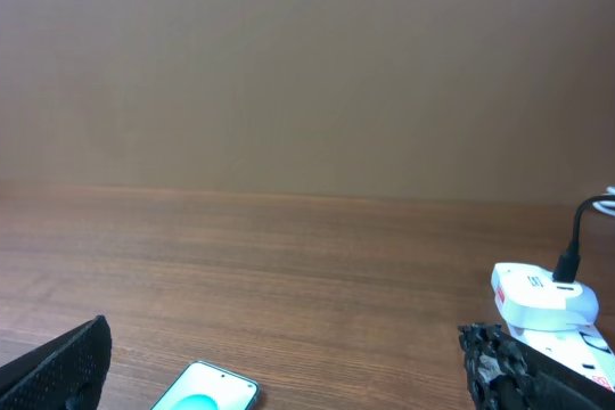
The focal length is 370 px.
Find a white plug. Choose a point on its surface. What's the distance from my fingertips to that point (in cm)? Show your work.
Where the fingertips would meet: at (288, 339), depth ~ 9.5 cm
White plug: at (544, 305), depth ~ 29.5 cm
Forward = object depth - fingertip depth = 29.5 - 9.5 = 20.0 cm
Right of the fingertips ~ 20.7 cm
Down from the fingertips ~ 4.7 cm
Total distance = sqrt(forward**2 + right**2 + down**2) = sqrt(20.0**2 + 20.7**2 + 4.7**2) = 29.2 cm
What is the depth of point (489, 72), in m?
0.515
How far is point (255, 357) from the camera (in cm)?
32.7
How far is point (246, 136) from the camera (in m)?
0.634
